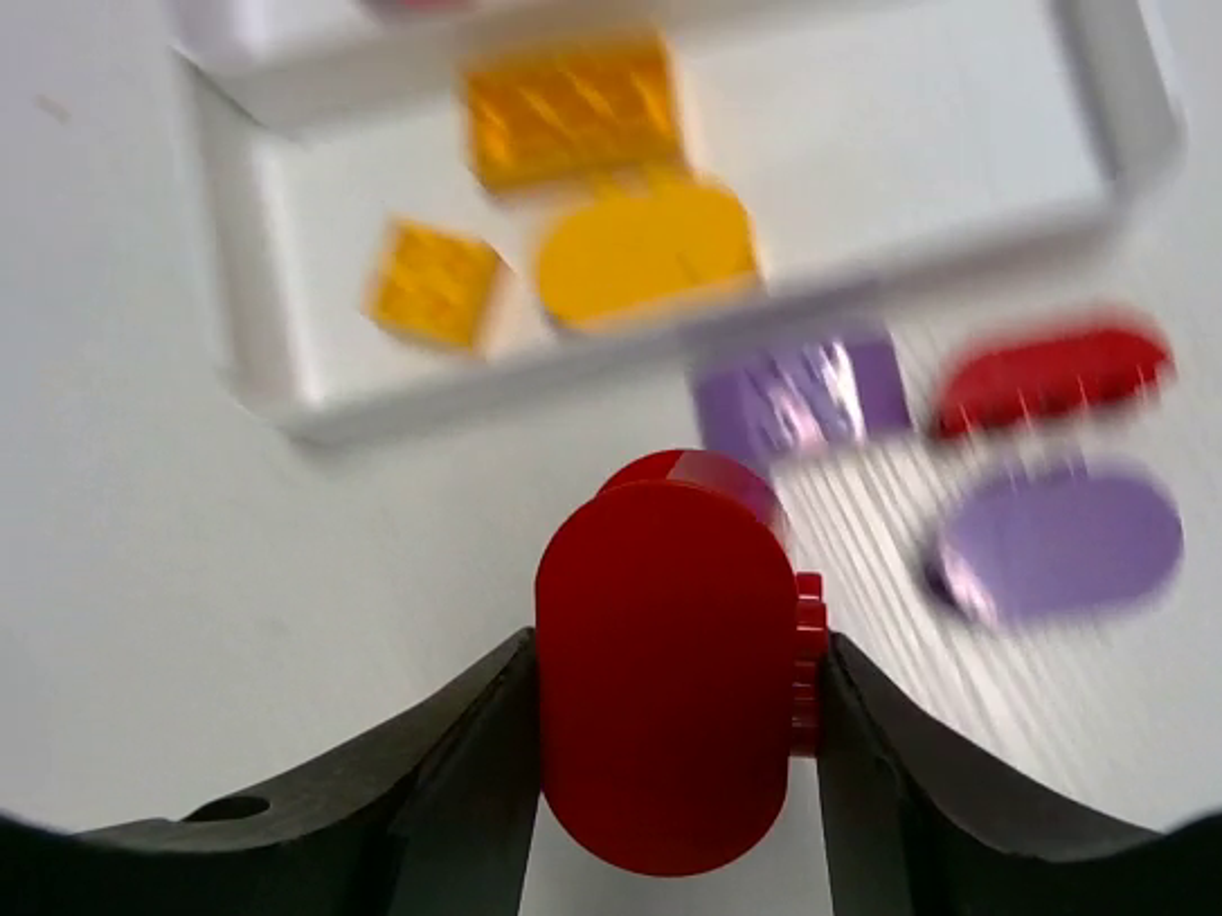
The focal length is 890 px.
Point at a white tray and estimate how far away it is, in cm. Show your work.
Pixel: (903, 136)
Edge pixels: (214, 220), (1110, 220)
Apparent size = 1110 - 214 = 896 px
Physical size ~ 25.6 cm
Distance = focal length * physical size / apparent size = 890 * 25.6 / 896 = 25.4 cm
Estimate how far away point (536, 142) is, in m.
0.263
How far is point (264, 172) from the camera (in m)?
0.290
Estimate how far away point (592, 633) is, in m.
0.125
